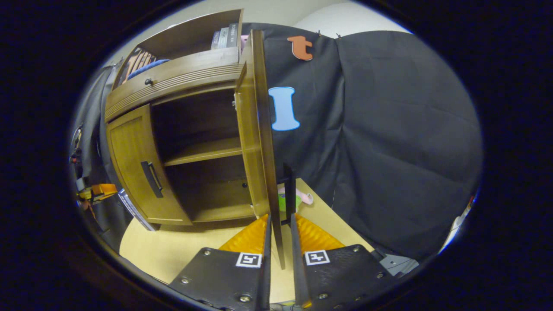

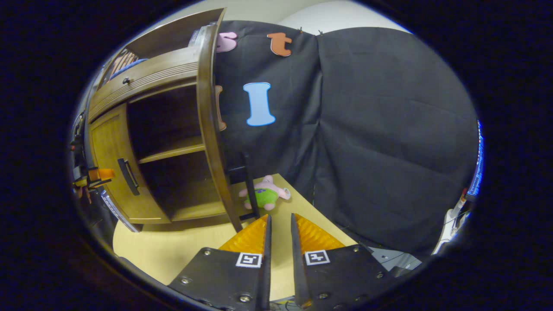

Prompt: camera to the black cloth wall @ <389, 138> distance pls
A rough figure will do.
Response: 568 millimeters.

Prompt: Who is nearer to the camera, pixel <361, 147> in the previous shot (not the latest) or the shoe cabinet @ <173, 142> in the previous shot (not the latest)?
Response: The shoe cabinet @ <173, 142> in the previous shot (not the latest).

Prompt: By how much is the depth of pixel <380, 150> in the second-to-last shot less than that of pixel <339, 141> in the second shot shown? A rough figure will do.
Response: 182 millimeters.

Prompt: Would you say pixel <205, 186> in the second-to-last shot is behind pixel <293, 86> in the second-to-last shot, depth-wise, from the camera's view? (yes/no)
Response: No.

